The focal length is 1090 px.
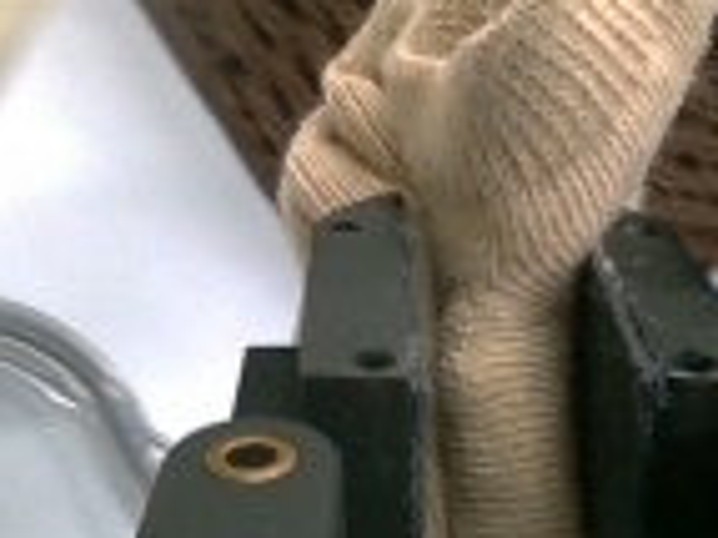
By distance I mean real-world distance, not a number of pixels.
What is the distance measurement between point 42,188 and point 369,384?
6.59 inches

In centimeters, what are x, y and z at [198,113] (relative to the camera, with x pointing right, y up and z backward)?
(-3.9, 3.8, -26.9)

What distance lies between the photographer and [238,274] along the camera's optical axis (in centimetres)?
24.1

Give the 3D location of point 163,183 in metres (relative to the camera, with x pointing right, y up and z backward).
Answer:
(-0.044, 0.019, -0.247)

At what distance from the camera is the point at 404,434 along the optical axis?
0.075 metres

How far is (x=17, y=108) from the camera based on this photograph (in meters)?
0.239

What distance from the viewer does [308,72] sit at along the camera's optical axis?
0.249 metres

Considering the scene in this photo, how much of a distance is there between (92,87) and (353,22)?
0.212 ft

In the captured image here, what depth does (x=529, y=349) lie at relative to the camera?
91mm

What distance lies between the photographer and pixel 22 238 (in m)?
0.215

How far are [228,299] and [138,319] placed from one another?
0.077 ft

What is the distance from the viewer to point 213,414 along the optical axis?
211 millimetres

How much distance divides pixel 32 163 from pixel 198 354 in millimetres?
54

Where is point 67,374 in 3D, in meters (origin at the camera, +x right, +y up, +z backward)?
(-0.052, -0.019, -0.197)

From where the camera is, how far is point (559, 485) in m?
0.087

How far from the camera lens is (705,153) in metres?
0.246
